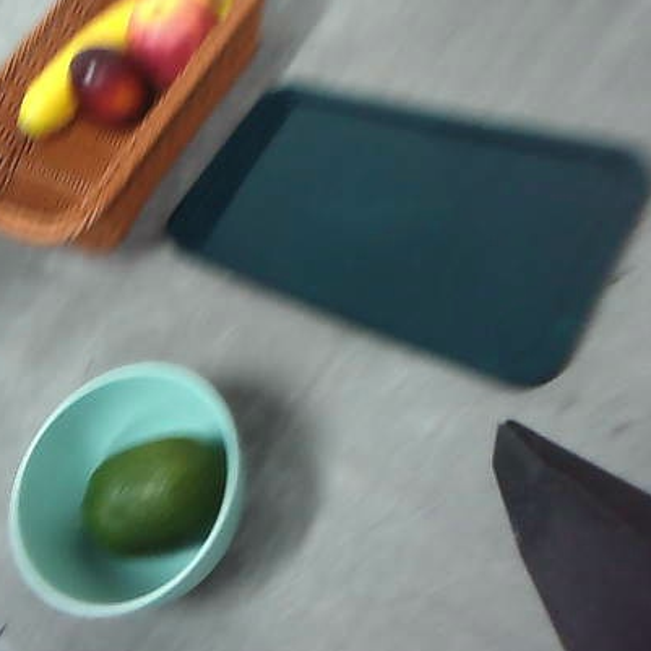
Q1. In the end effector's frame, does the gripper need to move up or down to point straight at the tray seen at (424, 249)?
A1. In the gripper's own frame, pointing straight at the tray seen at (424, 249) requires the gripper to move down.

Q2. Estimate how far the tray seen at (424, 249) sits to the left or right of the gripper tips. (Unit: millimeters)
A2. The left-right offset of the tray seen at (424, 249) with respect to the end effector is 114 mm right.

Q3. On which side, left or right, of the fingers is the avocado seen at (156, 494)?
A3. In the photo, the avocado seen at (156, 494) is found to the left of the gripper.

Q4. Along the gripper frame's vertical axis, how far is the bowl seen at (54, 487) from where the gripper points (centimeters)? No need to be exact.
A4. For the arm to point straight at the bowl seen at (54, 487), its up/down shift in gripper coordinates is 17 cm down.

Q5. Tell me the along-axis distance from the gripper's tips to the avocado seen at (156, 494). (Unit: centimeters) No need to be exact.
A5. Ignoring sideways offset, the avocado seen at (156, 494) is ahead of the fingertips along the approach axis by 18 cm.

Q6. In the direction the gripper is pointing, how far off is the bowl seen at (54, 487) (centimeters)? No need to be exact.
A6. Along the tool axis, the bowl seen at (54, 487) sits beyond the tool tip by 21 cm.

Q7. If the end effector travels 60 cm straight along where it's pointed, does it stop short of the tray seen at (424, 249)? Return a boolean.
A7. False

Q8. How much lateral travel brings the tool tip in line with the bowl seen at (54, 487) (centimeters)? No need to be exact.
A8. To be in line with the bowl seen at (54, 487), the fingertips should slide 9 cm left.

